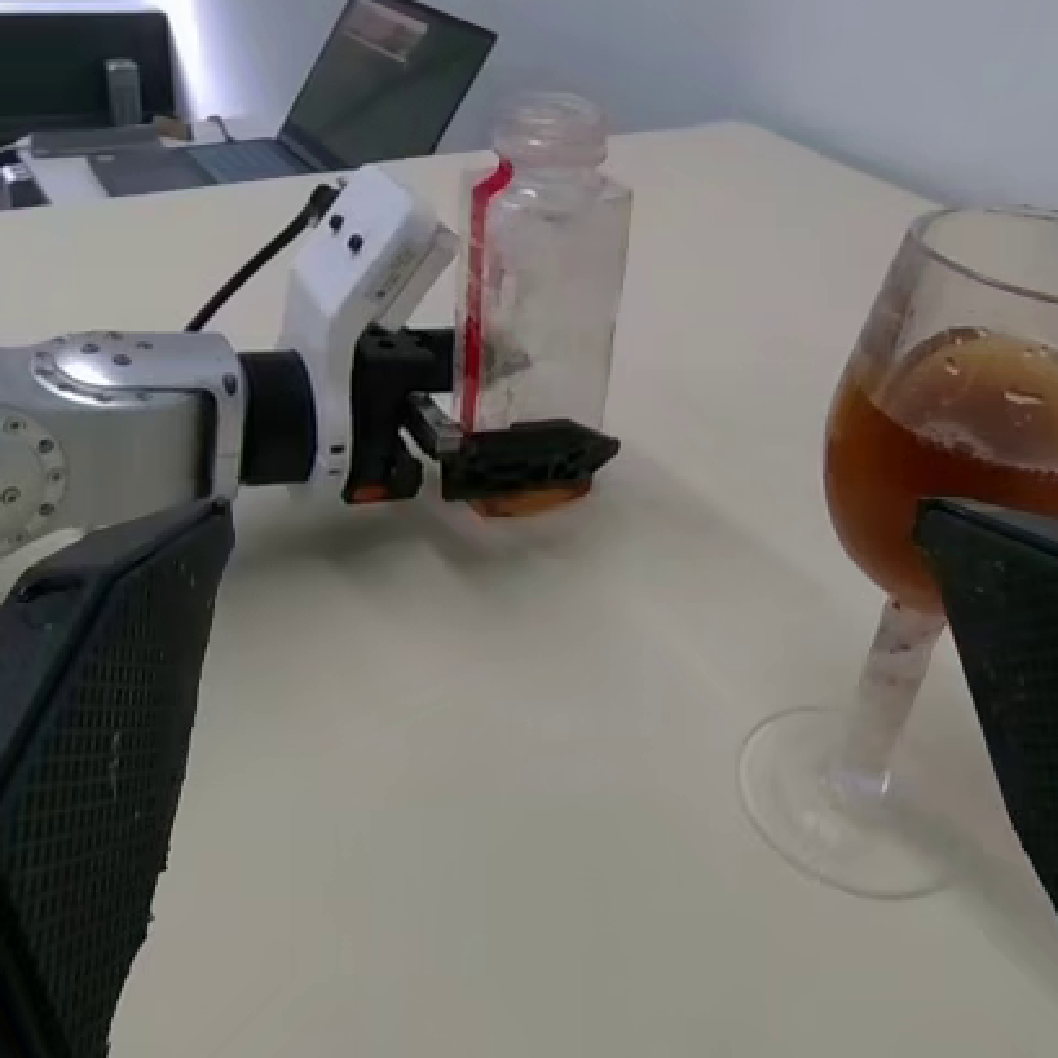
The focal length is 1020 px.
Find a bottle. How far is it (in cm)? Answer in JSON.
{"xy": [547, 244], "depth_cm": 35.4}
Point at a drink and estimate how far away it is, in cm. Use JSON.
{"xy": [989, 417], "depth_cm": 21.3}
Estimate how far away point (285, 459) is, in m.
0.350
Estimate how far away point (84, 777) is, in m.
0.068
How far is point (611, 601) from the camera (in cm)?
36.8
